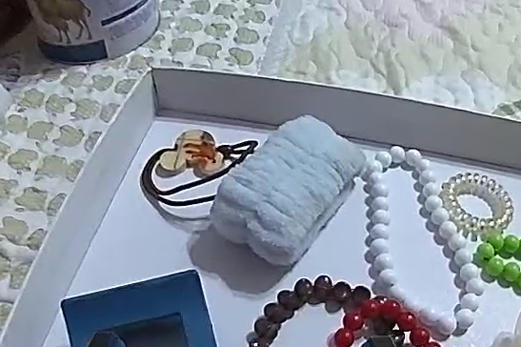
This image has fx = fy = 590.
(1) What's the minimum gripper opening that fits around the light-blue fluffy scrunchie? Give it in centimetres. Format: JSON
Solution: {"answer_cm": 5.1}
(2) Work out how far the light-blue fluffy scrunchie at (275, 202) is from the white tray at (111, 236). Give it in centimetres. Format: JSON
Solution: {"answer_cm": 9.6}
